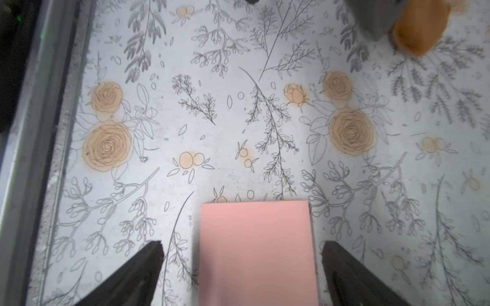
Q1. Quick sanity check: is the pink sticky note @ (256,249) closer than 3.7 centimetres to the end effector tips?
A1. Yes

